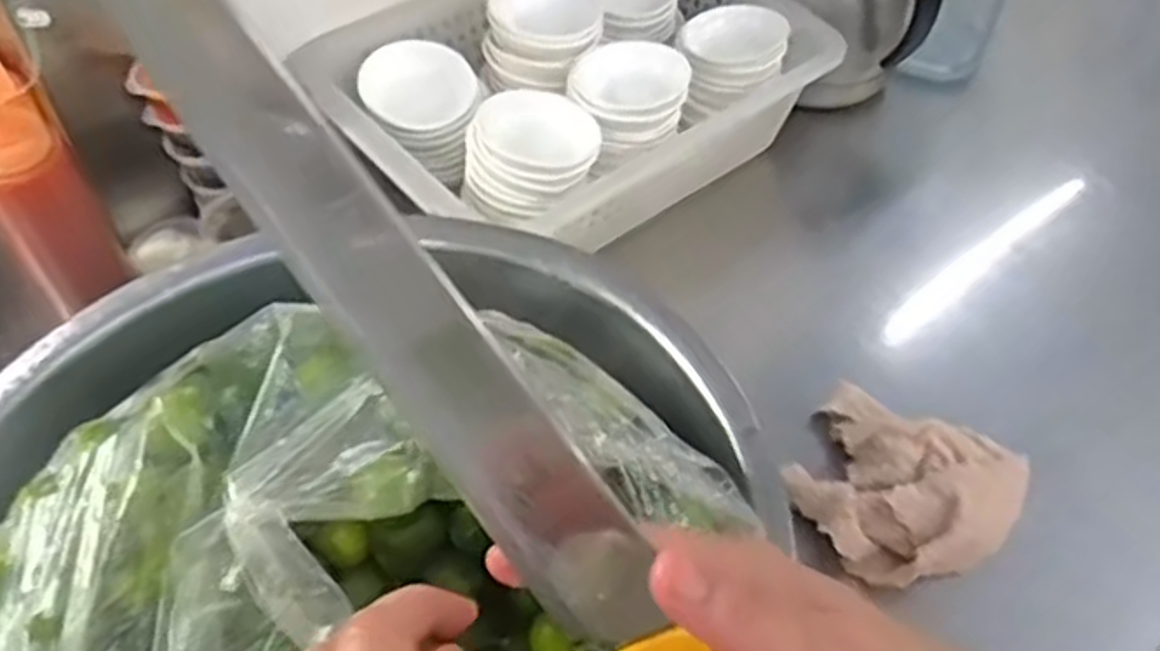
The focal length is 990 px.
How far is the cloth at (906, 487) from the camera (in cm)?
53.7
